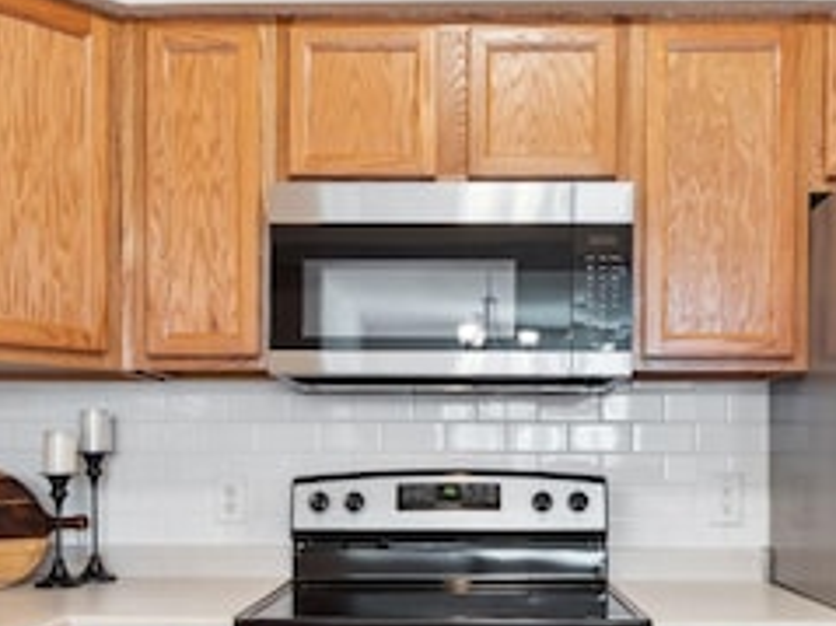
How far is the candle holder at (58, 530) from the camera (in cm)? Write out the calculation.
Endpoints: (67, 474), (55, 589)
Real size: about 25.8 cm
Size in pixels = sqrt((67 - 55)^2 + (589 - 474)^2) = 116 px
Focal length: about 1190 px
Depth = focal length * real size / size in pixels = 1190 * 25.8 / 116 = 264.7 cm
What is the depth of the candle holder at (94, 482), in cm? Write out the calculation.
Endpoints: (97, 453), (96, 584)
Real size: about 29.9 cm
Size in pixels = sqrt((97 - 96)^2 + (584 - 453)^2) = 131 px
Depth = focal length * real size / size in pixels = 1190 * 29.9 / 131 = 271.6 cm
